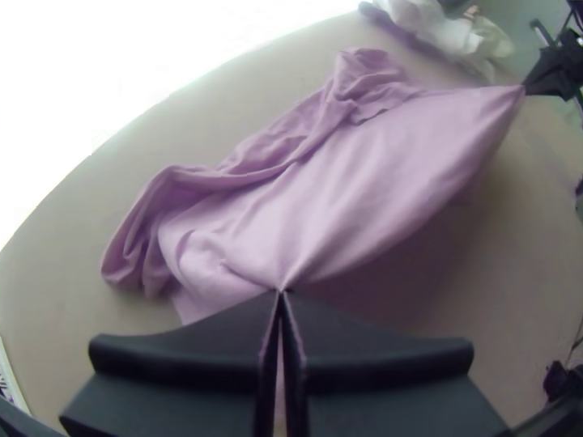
What depth does the camera see the point at <326, 21> at?

0.504 m

Work out how far the point at <253, 86> is from the camera's viewpoint.

0.402 m

What's the depth of the point at <136, 330> in this frame?

0.255 m

